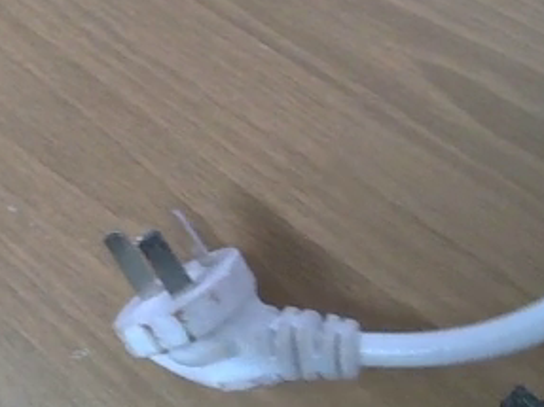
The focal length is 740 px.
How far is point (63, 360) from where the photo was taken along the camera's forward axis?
194mm

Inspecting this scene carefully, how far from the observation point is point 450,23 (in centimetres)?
20.7

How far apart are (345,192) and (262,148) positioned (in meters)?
0.025

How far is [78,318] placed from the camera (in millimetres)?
197

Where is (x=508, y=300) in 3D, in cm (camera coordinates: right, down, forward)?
(5.5, 2.3, 18.6)

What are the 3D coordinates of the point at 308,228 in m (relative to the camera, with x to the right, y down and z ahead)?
(0.009, 0.006, 0.197)

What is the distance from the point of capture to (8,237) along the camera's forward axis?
20.6 centimetres

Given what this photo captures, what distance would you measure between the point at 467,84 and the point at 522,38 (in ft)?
0.060

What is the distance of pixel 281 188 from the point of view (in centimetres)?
20.0

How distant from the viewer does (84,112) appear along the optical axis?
21.4 cm

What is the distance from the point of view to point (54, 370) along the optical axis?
0.194 meters

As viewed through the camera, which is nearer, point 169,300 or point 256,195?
point 169,300

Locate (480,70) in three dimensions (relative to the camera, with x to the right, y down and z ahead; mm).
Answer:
(53, -34, 202)

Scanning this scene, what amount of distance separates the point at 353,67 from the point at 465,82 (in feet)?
0.094

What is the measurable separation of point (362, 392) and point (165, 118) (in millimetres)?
90

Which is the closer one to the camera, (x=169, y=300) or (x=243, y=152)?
(x=169, y=300)

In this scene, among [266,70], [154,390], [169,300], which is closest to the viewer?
[169,300]

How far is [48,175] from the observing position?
8.26 inches

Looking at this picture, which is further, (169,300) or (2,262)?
(2,262)

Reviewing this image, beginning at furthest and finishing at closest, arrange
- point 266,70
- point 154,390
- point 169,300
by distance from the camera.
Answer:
point 266,70 > point 154,390 > point 169,300

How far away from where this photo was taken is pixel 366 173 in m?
0.199
